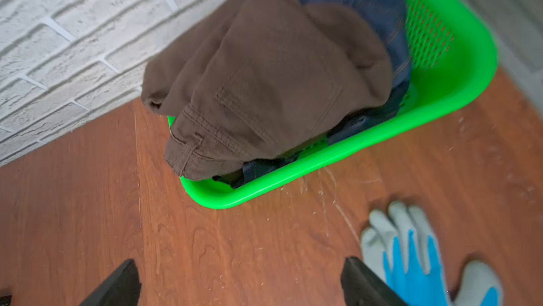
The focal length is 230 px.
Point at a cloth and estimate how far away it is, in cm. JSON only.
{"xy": [259, 80], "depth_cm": 26.0}
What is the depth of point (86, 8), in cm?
36.3
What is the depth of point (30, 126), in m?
0.555
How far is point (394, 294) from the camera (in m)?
0.072
